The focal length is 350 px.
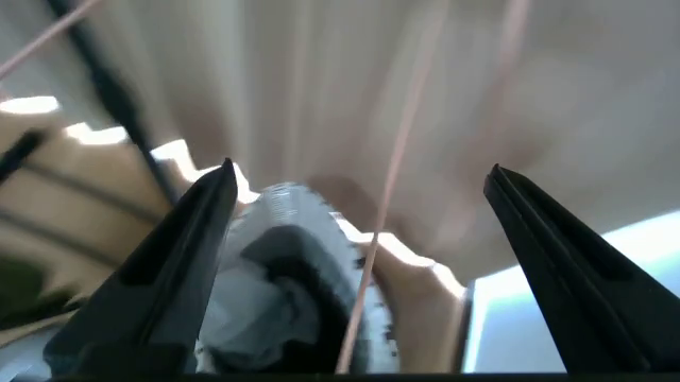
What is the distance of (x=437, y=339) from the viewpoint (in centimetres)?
108.5

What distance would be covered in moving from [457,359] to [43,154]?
53.03 inches

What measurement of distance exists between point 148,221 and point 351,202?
0.593m

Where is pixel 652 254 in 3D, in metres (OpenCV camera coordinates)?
(0.533, 0.105, 0.583)

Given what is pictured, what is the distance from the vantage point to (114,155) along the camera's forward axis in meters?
1.040

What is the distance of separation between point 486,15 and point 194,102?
2.061 feet

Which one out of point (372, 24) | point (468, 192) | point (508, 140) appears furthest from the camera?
point (468, 192)

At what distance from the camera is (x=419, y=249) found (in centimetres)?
115.3

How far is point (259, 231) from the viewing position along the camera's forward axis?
29.72 inches

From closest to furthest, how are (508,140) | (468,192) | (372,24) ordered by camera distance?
(372,24), (508,140), (468,192)

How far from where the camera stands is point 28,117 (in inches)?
40.62

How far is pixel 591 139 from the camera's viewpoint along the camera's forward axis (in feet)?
1.954

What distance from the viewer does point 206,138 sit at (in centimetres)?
94.4

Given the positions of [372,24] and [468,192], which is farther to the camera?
[468,192]

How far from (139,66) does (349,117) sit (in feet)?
1.535

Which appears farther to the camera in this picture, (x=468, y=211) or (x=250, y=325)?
(x=468, y=211)

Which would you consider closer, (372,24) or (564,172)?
(372,24)

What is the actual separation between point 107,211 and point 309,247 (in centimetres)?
60.1

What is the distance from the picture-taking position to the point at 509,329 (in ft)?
2.837

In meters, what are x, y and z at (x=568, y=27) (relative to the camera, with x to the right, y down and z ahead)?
(0.295, -0.211, 0.439)

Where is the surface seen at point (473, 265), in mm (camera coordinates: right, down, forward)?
(412, 224, 1057)

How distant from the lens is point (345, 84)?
24.90 inches

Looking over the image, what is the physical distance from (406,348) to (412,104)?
779mm
